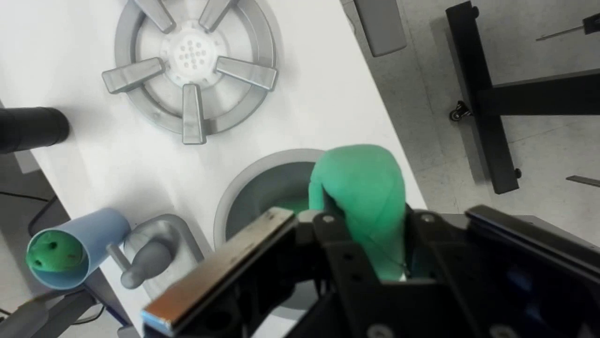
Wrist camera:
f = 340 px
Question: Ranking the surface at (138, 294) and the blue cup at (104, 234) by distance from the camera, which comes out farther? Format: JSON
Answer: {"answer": "surface at (138, 294)"}

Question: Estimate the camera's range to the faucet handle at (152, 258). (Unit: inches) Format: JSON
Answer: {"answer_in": 10.7}

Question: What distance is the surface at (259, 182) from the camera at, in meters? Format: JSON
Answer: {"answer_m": 0.308}

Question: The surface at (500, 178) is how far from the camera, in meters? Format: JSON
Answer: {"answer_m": 1.105}

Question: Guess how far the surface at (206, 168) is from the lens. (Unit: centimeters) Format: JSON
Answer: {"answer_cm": 30.8}

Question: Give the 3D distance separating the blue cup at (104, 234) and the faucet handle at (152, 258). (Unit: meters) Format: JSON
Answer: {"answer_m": 0.041}

